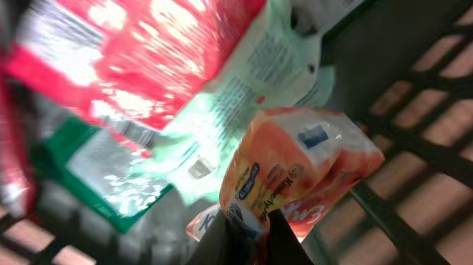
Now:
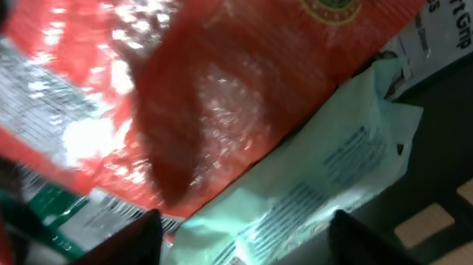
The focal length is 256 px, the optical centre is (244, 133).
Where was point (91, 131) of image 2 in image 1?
[86, 60]
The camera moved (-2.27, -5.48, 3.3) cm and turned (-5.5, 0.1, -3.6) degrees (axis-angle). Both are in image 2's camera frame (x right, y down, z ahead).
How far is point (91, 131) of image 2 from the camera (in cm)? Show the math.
Match in image 1: (86, 60)
Lens distortion: small
Without the rotation = (86, 60) rotated by (5.5, -0.1, 3.6) degrees = (86, 22)
Disparity in y = 22 − 131 = -109 px
Pixels from centre = 22 − 133 = -111 px
Depth = (focal length × move down − pixels from centre × move ahead) / disparity = (256 × (-5.48) − (-111) × 3.3) / (-109) = (-1402.88 − (-366.3)) / (-109) = -1036.58 / (-109) = 9.5 cm
